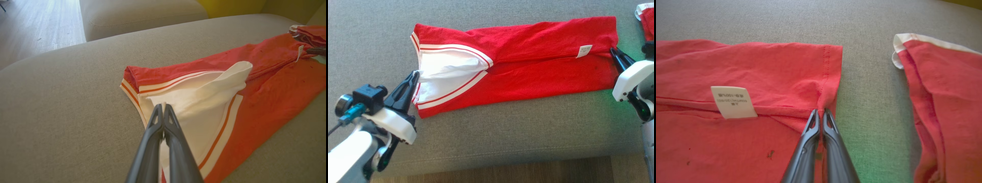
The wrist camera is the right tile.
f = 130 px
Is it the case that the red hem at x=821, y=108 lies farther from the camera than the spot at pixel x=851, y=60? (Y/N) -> N
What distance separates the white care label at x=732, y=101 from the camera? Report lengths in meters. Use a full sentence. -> The z-distance from the camera to the white care label at x=732, y=101 is 0.096 m.
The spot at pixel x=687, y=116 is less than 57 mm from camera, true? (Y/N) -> N
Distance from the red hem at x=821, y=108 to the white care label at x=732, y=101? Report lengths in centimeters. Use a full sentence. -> The 3D distance between the white care label at x=732, y=101 and the red hem at x=821, y=108 comes to 6.8 cm.
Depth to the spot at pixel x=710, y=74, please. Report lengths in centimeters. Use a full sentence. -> The distance from the camera to the spot at pixel x=710, y=74 is 11.9 cm.
